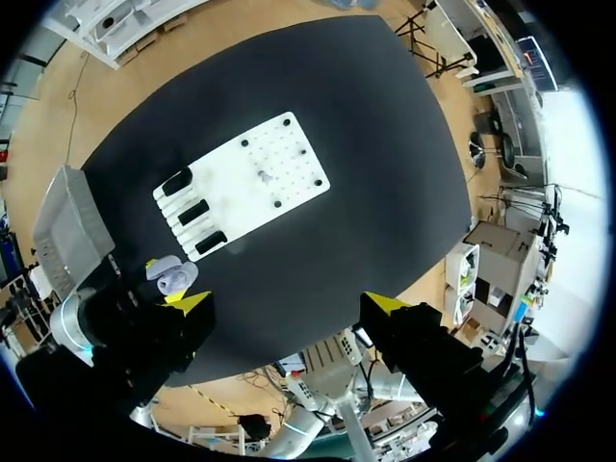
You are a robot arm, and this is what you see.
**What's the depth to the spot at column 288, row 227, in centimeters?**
37.0 cm

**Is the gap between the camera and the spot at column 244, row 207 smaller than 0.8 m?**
Yep

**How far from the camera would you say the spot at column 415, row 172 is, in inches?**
15.2 in

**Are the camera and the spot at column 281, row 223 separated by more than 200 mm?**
Yep

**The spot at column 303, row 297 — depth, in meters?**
0.408 m

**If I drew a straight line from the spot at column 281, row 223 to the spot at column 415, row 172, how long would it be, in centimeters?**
31.3 cm

